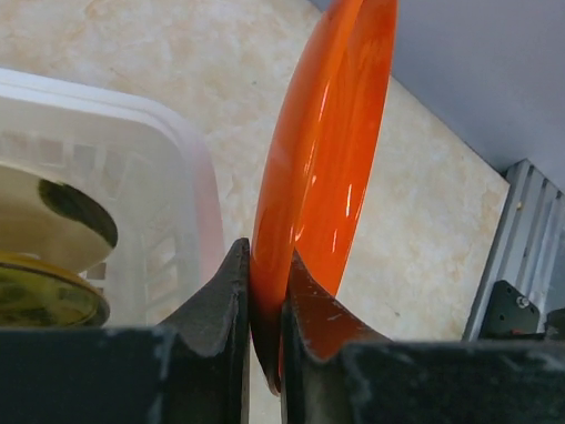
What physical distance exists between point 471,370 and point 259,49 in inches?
19.97

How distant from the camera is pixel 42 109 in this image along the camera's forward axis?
22.8 cm

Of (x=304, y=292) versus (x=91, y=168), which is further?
(x=91, y=168)

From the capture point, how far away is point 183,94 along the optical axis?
0.433 meters

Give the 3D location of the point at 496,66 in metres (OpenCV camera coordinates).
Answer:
(0.278, -0.190, 0.565)

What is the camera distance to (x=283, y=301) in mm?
101

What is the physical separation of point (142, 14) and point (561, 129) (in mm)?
551

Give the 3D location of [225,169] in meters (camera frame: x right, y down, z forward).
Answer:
(-0.056, -0.043, 0.427)

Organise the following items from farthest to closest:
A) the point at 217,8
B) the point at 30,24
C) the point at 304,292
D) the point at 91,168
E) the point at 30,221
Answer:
the point at 217,8, the point at 30,24, the point at 91,168, the point at 30,221, the point at 304,292

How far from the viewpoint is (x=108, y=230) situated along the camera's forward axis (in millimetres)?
263

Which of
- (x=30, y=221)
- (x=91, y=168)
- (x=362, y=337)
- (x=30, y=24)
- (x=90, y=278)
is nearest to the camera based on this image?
(x=362, y=337)

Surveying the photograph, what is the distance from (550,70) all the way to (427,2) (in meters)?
0.172

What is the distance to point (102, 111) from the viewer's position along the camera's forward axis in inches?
9.33

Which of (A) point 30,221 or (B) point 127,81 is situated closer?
(A) point 30,221

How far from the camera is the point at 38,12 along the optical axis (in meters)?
0.390

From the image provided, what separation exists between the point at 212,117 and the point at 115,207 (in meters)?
0.148

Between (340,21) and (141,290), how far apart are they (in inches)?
11.85

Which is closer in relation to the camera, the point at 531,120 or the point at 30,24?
the point at 30,24

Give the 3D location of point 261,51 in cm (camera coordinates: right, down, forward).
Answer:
(-2.5, -18.6, 49.7)

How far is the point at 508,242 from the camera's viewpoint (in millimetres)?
579

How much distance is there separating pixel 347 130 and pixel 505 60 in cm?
46.7

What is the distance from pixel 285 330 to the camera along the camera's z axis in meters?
0.102

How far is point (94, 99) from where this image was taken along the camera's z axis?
236 mm
